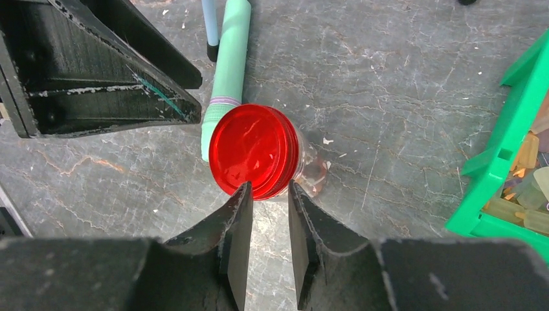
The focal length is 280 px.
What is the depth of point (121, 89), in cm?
14.5
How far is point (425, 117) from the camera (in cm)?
26.8
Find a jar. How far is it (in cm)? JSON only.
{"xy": [263, 153], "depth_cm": 17.5}
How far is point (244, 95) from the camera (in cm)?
33.9
